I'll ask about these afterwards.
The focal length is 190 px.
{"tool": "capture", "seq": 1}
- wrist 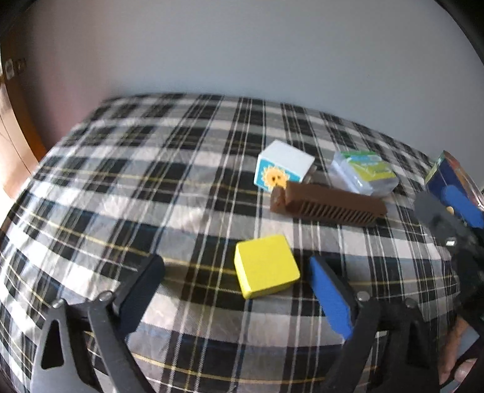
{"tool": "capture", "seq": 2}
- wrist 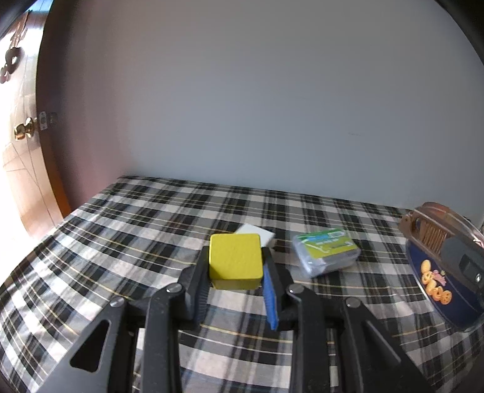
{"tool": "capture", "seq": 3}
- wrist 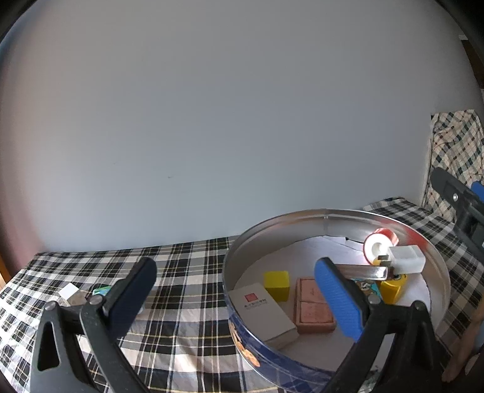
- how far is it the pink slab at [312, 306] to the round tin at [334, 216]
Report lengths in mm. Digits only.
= 175
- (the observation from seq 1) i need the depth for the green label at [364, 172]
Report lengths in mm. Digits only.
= 156
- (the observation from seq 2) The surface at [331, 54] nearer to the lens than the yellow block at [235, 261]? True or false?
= False
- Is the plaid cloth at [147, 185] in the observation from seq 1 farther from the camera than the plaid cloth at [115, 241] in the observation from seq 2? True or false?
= False
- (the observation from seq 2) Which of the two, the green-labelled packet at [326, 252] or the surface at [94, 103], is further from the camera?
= surface at [94, 103]
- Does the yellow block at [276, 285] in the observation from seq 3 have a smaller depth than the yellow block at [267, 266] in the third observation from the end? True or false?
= False
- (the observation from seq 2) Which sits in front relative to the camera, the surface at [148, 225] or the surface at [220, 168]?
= surface at [148, 225]
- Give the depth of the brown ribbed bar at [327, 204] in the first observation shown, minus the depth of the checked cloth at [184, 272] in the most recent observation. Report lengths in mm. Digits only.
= -152
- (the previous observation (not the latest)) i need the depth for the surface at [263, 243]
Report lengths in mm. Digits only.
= 201
